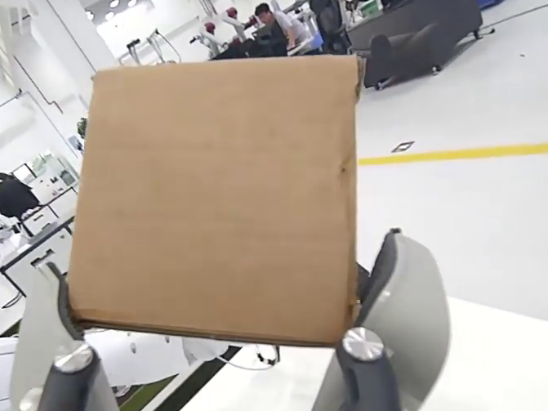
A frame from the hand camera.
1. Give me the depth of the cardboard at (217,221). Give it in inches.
3.9
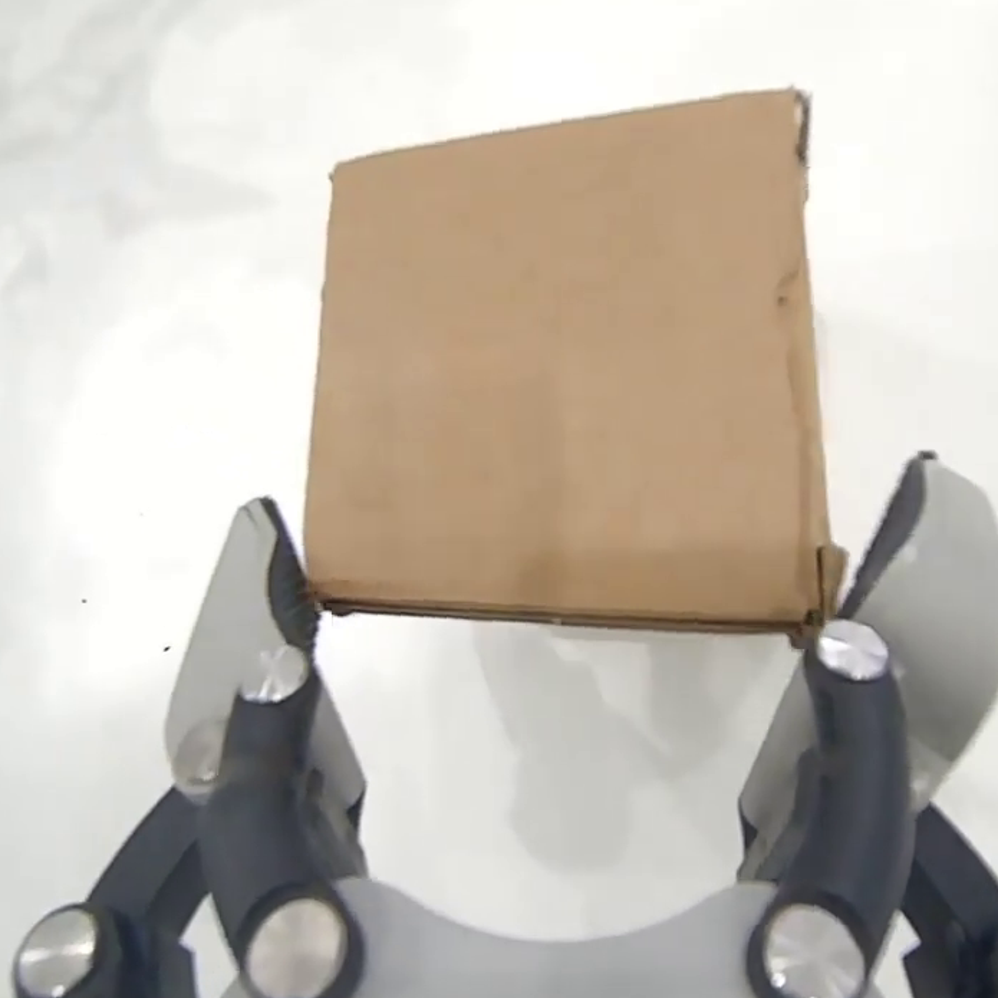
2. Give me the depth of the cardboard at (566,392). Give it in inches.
3.9
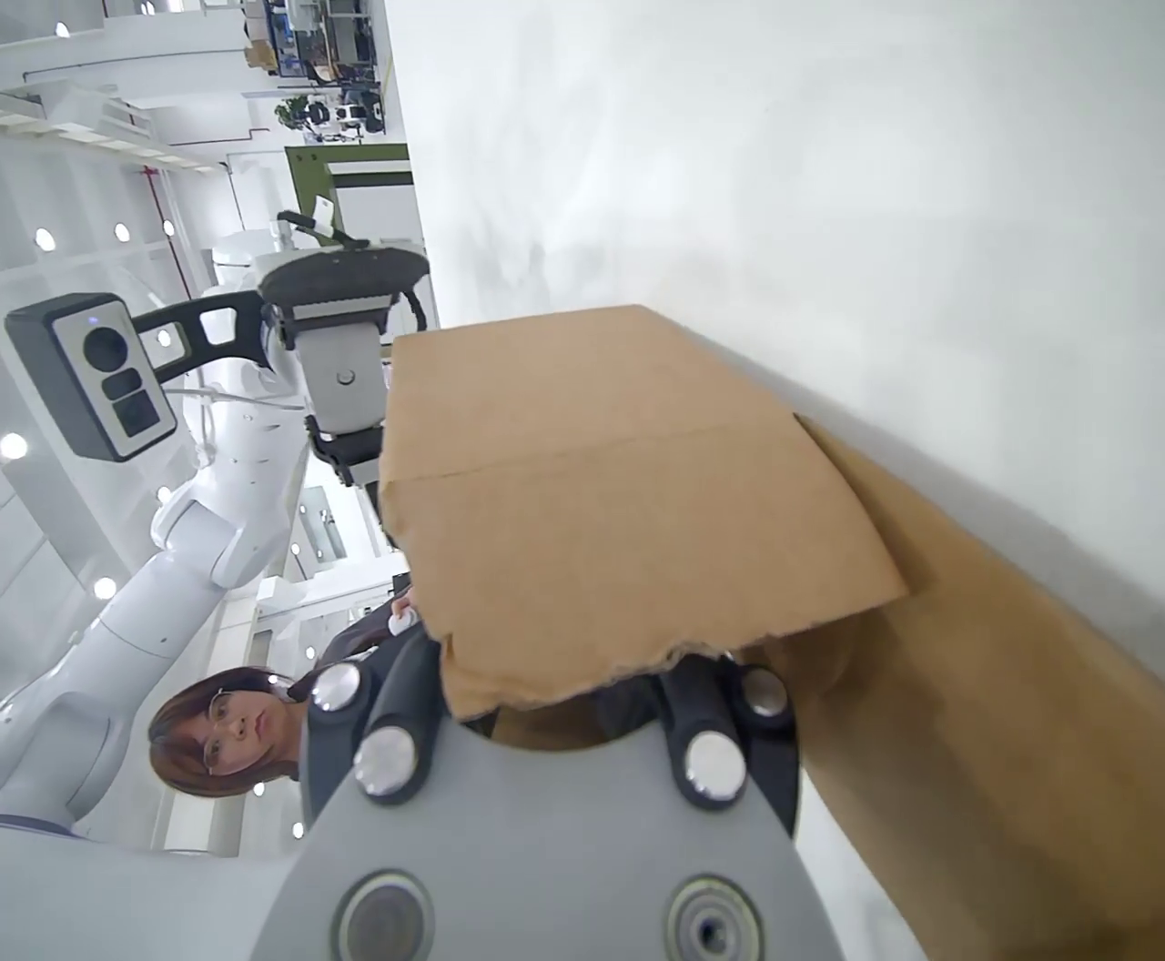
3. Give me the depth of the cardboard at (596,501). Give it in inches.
2.7
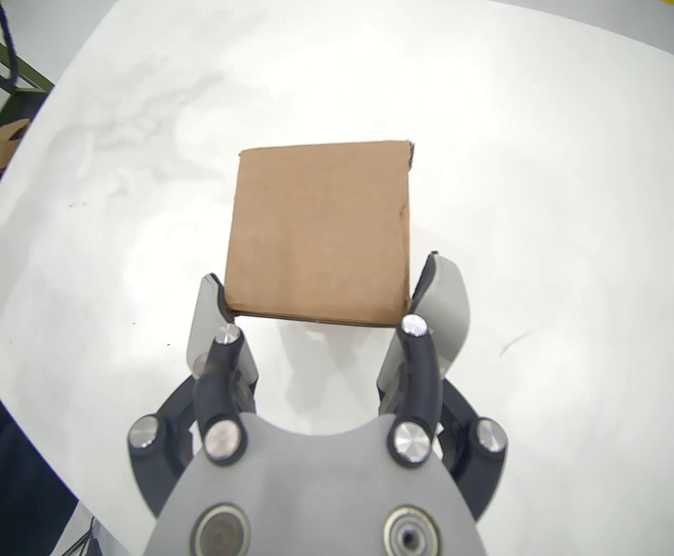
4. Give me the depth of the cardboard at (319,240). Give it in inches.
4.0
